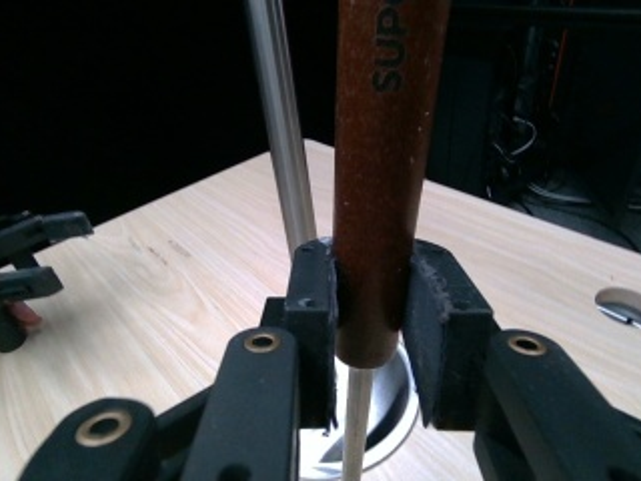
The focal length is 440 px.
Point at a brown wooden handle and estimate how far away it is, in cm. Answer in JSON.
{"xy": [389, 31], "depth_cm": 6.8}
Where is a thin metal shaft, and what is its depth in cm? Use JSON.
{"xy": [277, 89], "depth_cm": 21.5}
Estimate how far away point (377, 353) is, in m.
0.103
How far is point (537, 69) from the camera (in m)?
1.595
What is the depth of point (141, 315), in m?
0.435
